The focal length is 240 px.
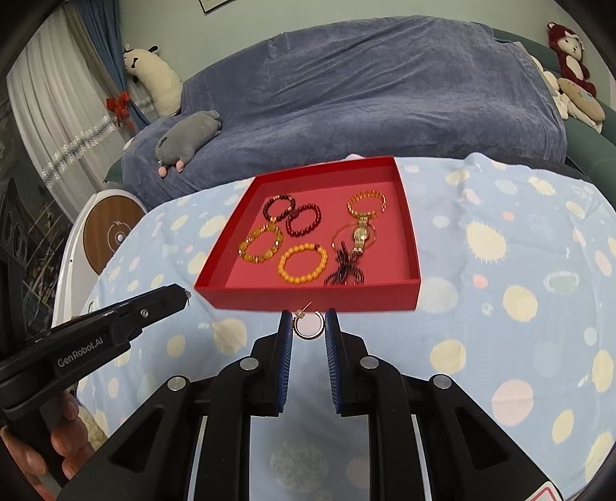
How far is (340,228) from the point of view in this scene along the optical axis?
0.324 m

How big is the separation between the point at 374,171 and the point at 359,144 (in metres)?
0.511

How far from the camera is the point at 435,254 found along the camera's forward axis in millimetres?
252

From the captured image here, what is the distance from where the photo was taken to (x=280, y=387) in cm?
7.2

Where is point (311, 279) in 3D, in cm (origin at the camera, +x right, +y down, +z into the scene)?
(0.3, 2.4, 27.7)

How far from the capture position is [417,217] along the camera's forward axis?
0.985 feet

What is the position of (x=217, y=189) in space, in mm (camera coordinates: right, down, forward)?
(-232, -175, 552)

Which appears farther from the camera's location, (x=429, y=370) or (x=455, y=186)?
(x=455, y=186)

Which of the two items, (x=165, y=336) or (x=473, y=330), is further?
(x=165, y=336)

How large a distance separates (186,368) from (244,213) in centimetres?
24.4

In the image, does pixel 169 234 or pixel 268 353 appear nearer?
pixel 268 353

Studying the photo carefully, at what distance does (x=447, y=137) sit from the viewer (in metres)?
0.681

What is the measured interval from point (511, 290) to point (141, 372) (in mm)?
473

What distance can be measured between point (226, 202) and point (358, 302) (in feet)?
1.254

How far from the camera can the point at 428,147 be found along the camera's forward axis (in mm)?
723

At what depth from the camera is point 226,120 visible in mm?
1213

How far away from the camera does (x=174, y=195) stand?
1.038 meters

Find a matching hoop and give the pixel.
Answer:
(308,326)
